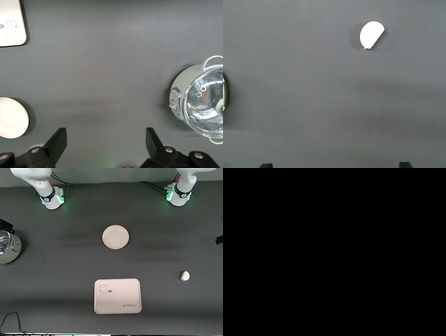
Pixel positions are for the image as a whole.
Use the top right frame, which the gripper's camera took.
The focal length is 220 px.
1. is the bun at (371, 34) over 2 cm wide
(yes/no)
Yes.
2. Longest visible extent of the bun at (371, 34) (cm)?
6.5 cm.
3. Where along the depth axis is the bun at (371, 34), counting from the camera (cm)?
49.3 cm.
